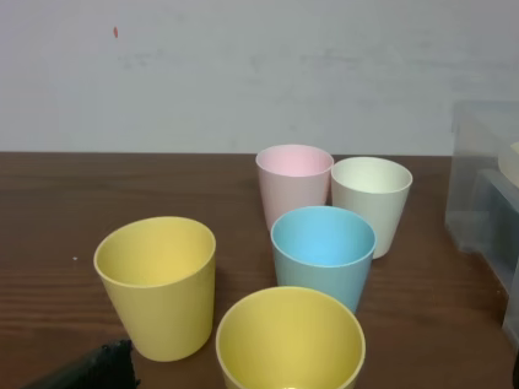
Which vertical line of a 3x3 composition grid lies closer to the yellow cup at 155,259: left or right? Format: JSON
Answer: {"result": "left"}
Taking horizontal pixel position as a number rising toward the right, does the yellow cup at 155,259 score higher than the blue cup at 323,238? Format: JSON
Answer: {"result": "no"}
